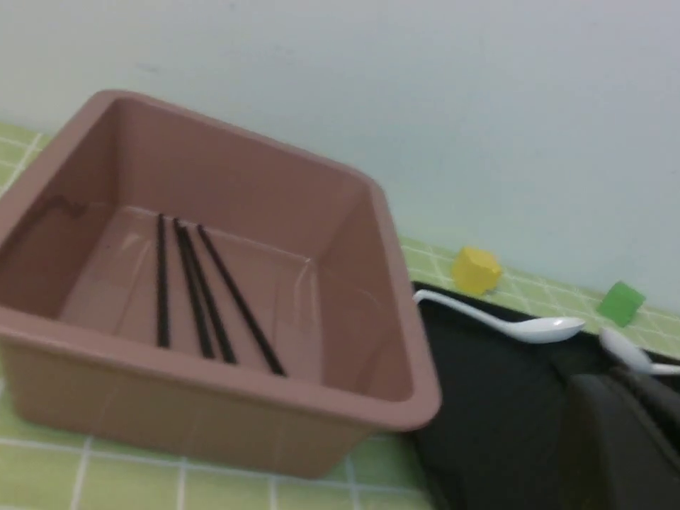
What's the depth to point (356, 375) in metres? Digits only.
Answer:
0.386
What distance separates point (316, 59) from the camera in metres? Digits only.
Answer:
0.574
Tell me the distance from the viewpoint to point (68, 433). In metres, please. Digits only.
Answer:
0.322
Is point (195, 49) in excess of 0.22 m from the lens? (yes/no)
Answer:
yes
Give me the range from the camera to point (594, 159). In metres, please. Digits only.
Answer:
0.664
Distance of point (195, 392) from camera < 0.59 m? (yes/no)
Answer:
yes
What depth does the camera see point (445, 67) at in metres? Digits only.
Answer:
0.591
